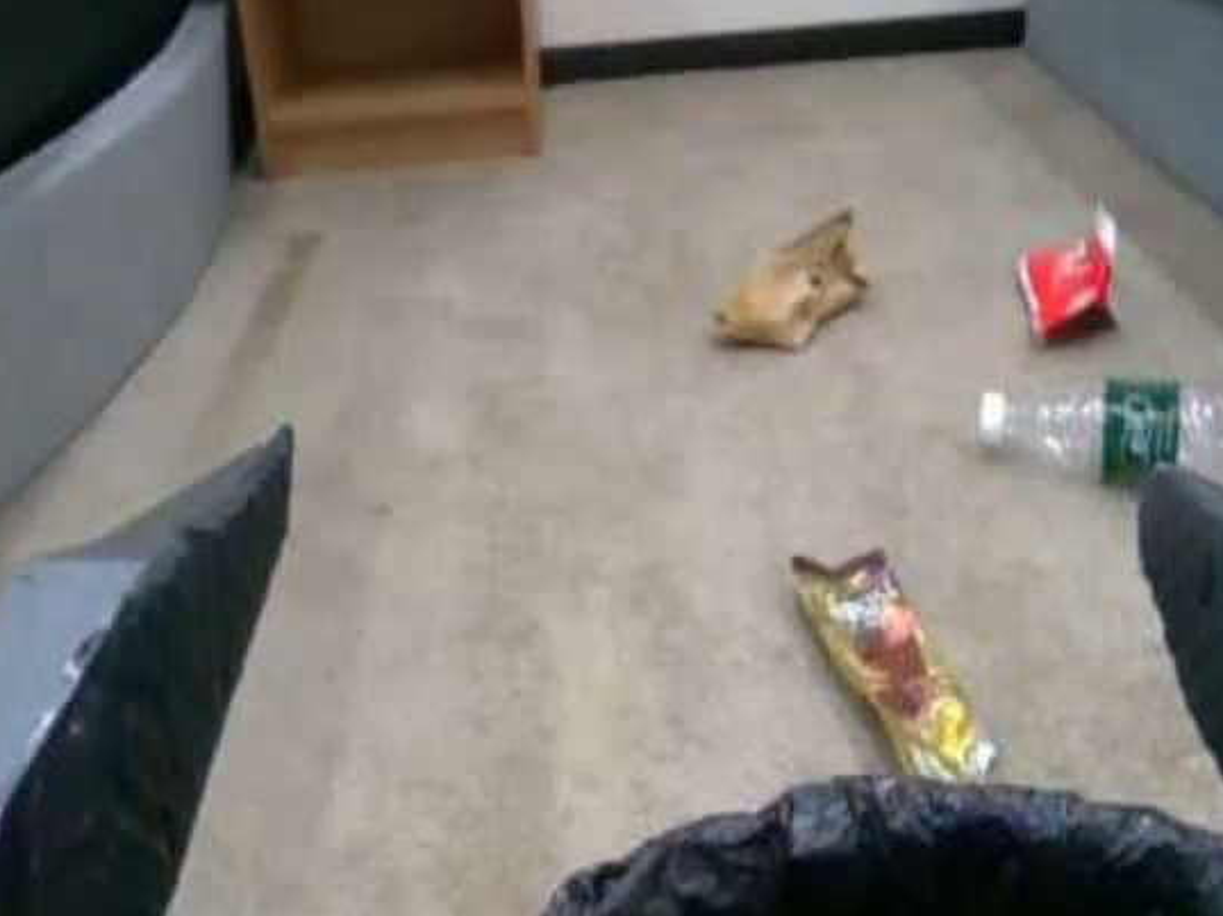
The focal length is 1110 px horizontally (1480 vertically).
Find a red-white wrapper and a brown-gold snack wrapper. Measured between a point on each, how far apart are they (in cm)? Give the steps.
Red-white wrapper: at (1071, 285), depth ~ 105.9 cm
Brown-gold snack wrapper: at (896, 664), depth ~ 71.6 cm
Offset in the image plane ~ 34.3 cm
Depth offset = 105.9 - 71.6 = 34.3 cm
Straight-line distance = sqrt(offset in the image plane**2 + depth offset**2) = sqrt(34.3**2 + 34.3**2) = 48.5 cm
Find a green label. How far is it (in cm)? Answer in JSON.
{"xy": [1119, 428], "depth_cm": 84.6}
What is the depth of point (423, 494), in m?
0.93
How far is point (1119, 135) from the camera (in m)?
1.51
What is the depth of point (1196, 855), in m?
0.23
